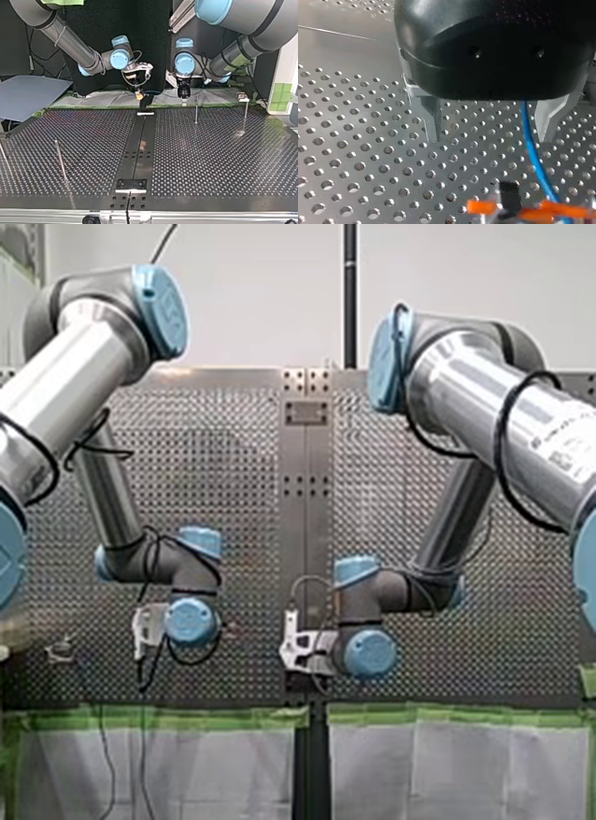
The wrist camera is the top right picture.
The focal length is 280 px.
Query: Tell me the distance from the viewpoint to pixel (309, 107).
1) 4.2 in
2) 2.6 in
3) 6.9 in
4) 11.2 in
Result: 4
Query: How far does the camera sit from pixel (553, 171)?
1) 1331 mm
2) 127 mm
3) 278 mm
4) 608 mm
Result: 3
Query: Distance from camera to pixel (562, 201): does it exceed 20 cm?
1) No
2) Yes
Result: 2
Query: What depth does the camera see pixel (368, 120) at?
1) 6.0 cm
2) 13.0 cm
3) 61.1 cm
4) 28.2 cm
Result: 4
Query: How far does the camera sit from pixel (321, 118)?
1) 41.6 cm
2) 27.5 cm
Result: 2
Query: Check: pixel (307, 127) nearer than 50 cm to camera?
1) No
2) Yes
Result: 2
